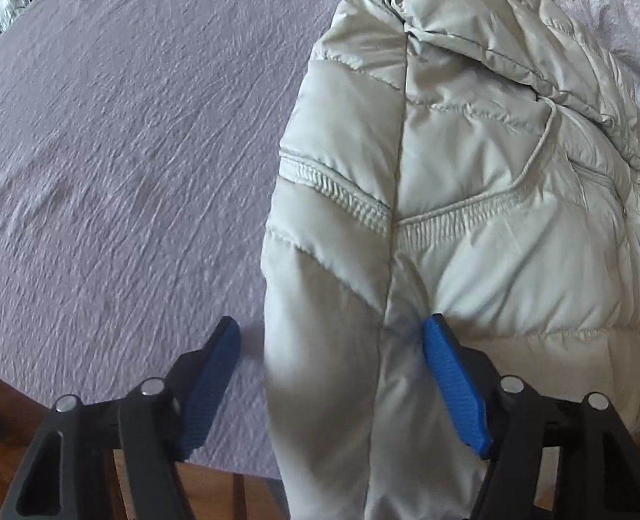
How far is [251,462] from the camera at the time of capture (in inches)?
4.51

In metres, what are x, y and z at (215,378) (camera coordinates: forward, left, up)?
(0.092, 0.032, -0.037)

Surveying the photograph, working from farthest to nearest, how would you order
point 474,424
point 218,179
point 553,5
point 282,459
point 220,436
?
point 553,5 → point 218,179 → point 220,436 → point 282,459 → point 474,424

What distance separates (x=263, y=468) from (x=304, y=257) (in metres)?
0.09

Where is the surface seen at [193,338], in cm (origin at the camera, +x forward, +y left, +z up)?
(12.1, 5.1, -3.2)

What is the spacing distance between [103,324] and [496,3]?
11.34 inches

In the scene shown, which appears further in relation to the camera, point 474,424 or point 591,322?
point 591,322

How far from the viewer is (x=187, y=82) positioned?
0.474 feet

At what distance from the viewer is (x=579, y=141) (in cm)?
14.4

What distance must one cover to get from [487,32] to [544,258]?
0.14 meters

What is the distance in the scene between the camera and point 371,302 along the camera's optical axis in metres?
0.10

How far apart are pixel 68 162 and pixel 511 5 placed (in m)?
0.30

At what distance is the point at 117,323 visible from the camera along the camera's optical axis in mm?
114

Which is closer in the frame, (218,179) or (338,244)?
(338,244)

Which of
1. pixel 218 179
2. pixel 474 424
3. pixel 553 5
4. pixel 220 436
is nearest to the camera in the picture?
pixel 474 424

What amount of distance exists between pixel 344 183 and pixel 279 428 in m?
0.09

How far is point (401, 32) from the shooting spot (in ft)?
0.49

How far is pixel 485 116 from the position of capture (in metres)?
0.13

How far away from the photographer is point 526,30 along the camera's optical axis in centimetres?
14.8

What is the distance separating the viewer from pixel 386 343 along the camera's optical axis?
100 millimetres

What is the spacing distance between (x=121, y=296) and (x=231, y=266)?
5.0 cm

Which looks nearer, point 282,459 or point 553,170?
point 282,459

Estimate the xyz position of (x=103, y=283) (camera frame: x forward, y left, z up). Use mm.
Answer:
(116, 92, -11)
